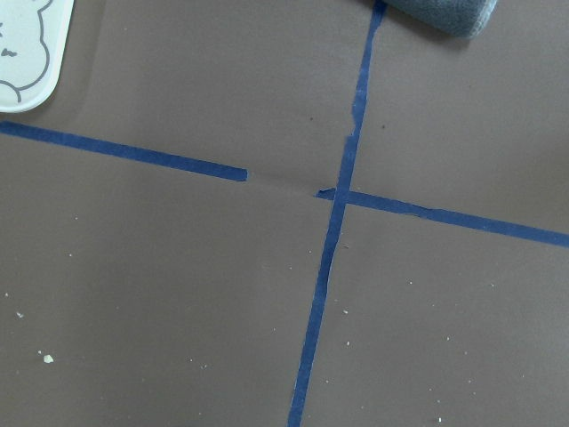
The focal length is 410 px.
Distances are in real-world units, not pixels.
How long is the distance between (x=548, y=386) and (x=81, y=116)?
40.9cm

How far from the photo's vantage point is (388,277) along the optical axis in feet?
1.023

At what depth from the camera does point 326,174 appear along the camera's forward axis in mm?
310

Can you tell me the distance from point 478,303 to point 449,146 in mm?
122

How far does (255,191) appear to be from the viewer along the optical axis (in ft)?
1.012

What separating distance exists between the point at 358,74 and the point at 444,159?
0.092 metres

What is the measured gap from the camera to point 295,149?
310 mm

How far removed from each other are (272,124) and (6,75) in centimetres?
19.8

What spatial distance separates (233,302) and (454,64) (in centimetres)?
24.7

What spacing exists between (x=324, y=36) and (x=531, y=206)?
8.04 inches

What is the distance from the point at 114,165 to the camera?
0.305 m

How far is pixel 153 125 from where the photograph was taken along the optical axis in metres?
0.306

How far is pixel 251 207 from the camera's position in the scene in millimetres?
308

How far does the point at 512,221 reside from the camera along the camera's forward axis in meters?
0.315

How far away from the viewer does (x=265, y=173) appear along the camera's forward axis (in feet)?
1.013

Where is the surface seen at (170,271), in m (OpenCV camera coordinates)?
(-0.086, 0.044, 0.306)

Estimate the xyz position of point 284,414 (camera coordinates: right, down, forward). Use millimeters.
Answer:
(-1, 152, 309)

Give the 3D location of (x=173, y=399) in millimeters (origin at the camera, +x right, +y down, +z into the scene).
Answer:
(-83, 140, 306)
